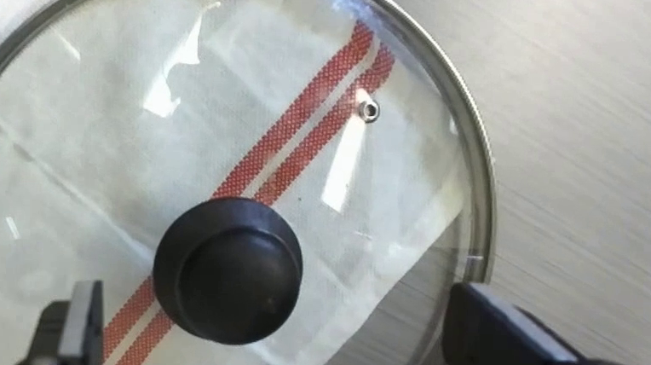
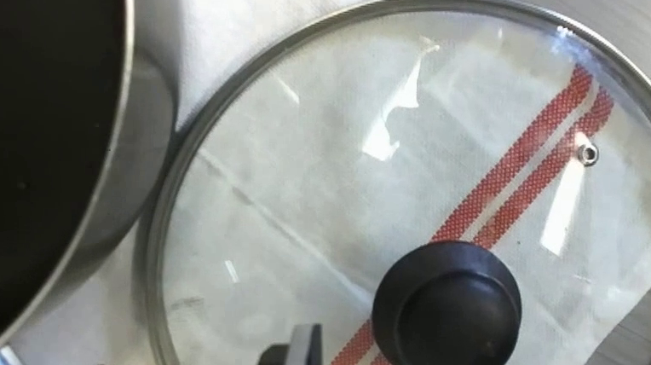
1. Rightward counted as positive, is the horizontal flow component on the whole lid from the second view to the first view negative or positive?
negative
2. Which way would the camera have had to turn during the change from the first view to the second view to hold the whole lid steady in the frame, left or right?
right
